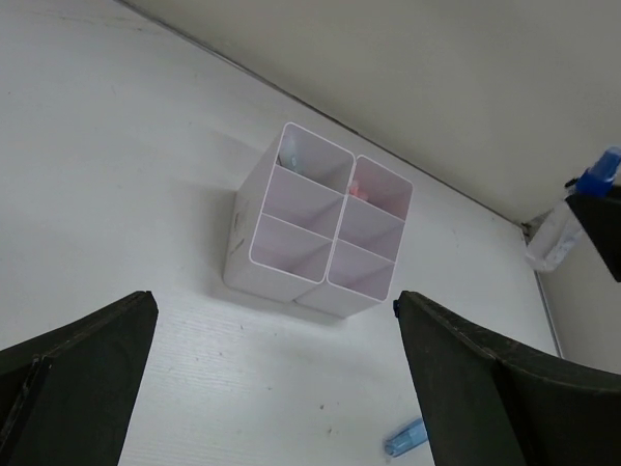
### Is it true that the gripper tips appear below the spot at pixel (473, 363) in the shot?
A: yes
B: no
B

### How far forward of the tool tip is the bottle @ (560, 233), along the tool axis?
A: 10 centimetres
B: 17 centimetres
B

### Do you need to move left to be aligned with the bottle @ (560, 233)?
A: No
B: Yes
A

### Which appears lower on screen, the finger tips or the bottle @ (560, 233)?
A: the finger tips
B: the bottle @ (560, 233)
A

